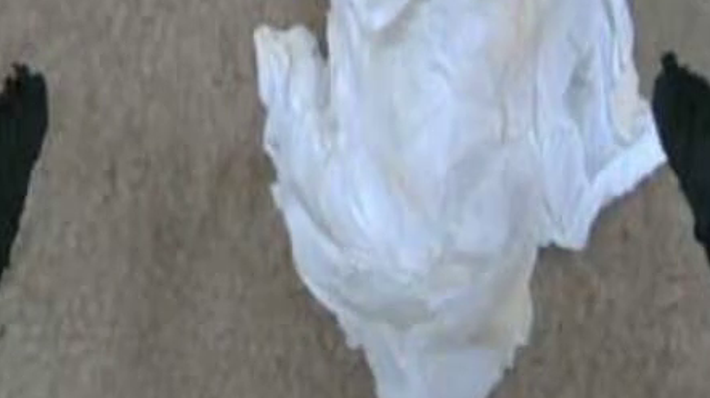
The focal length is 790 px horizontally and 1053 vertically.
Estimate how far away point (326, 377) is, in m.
0.175
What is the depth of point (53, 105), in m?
0.185
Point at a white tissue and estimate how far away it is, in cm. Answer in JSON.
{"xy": [471, 124], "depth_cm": 15.2}
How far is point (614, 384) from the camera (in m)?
0.176
